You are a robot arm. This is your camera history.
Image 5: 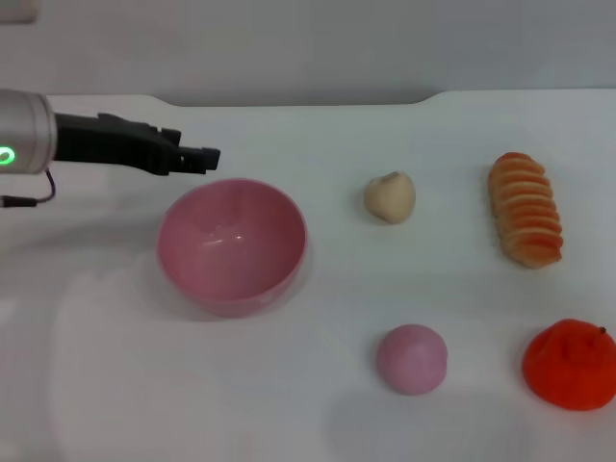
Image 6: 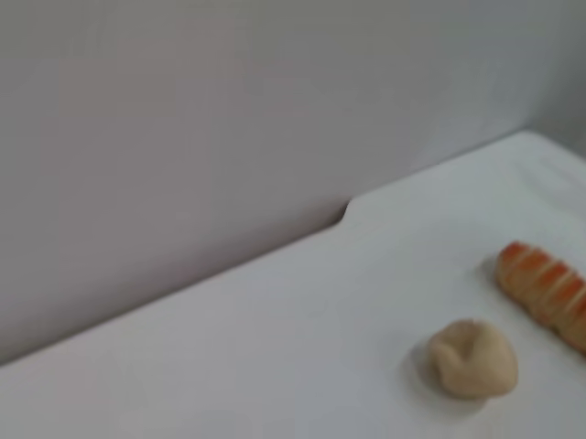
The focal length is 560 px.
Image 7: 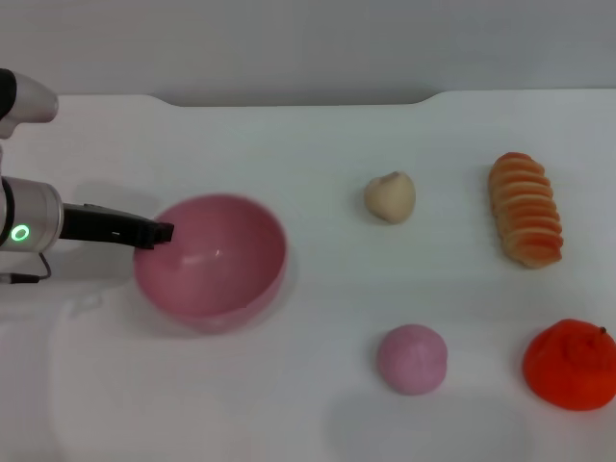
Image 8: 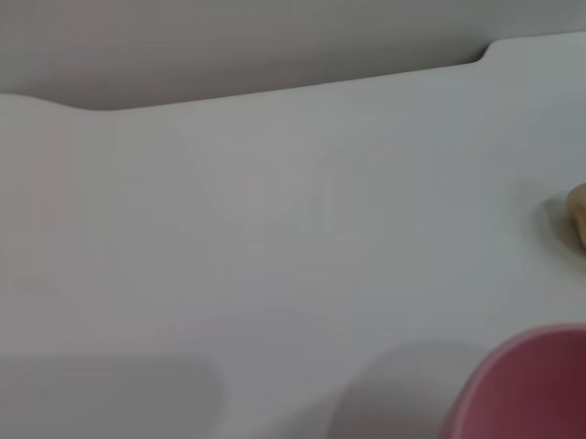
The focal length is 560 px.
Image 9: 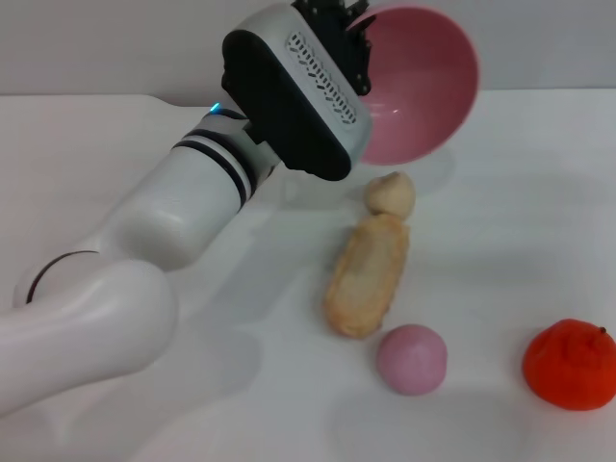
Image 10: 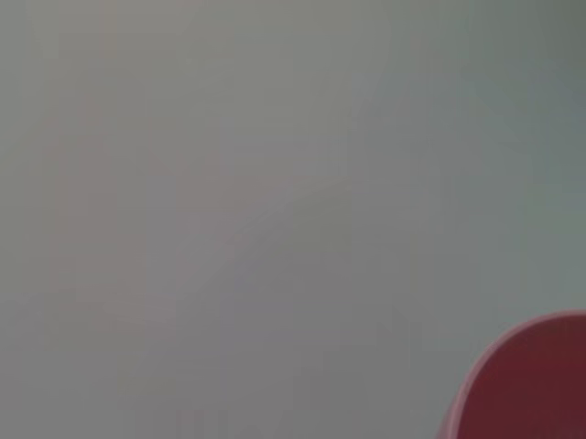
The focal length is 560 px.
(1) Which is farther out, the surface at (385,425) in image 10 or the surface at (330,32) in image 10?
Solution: the surface at (330,32) in image 10
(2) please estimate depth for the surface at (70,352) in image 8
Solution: 22.5 centimetres
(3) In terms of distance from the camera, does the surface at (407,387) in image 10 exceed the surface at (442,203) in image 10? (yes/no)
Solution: no
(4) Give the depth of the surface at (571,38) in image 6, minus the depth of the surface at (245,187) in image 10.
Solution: 29.8 centimetres
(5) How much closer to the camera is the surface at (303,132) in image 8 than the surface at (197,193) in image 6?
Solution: 5.9 centimetres
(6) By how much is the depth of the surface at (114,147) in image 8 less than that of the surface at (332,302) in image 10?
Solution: 9.0 centimetres
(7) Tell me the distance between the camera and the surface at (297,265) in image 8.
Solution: 28.1 centimetres
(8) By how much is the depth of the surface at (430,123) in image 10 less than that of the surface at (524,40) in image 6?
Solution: 13.1 centimetres
